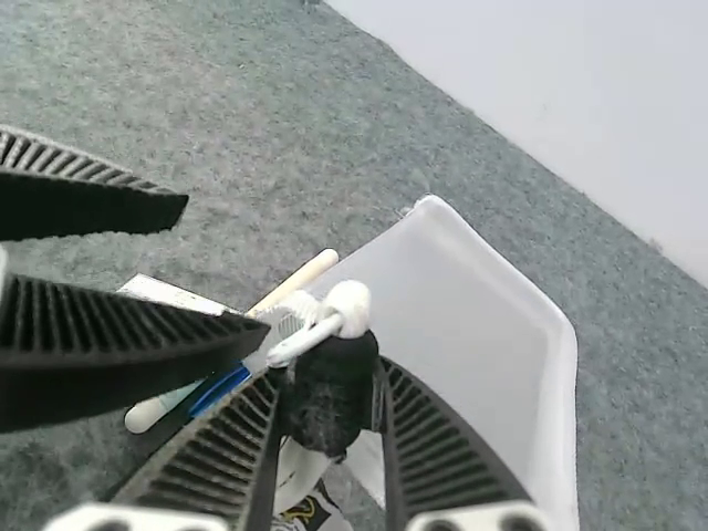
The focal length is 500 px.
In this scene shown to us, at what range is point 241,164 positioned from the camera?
33.1 cm

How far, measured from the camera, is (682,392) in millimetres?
321

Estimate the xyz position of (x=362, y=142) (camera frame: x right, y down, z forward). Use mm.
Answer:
(-2, -94, 381)

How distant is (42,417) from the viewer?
0.298 feet

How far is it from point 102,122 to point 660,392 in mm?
392

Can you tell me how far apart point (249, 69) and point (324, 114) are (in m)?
0.072

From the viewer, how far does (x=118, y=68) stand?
0.352m

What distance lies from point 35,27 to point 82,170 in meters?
0.311

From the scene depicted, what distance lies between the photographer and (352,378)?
118mm

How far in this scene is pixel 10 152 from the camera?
0.402 feet

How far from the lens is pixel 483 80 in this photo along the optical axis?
437 mm

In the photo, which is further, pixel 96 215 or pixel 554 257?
pixel 554 257

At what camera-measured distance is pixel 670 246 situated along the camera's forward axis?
1.322 feet

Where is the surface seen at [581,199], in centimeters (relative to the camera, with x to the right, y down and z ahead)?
(17.9, -5.5, 41.6)

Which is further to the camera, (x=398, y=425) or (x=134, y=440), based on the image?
(x=134, y=440)

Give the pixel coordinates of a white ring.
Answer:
(321, 321)

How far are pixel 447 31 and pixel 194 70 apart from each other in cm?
21.6
